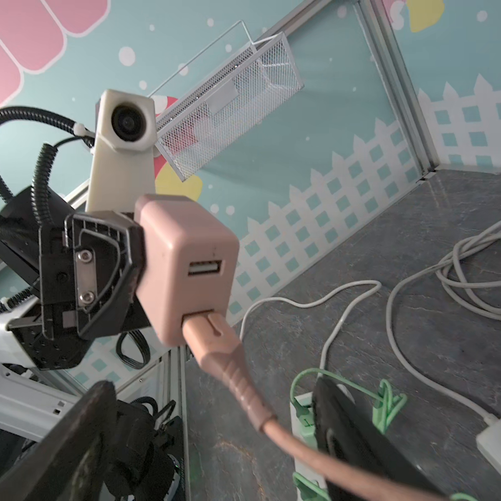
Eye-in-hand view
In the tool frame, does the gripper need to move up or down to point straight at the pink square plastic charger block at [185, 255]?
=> up
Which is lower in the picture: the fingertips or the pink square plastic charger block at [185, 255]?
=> the fingertips
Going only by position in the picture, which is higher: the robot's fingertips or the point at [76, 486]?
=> the robot's fingertips
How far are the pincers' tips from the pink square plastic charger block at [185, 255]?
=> 0.047 meters
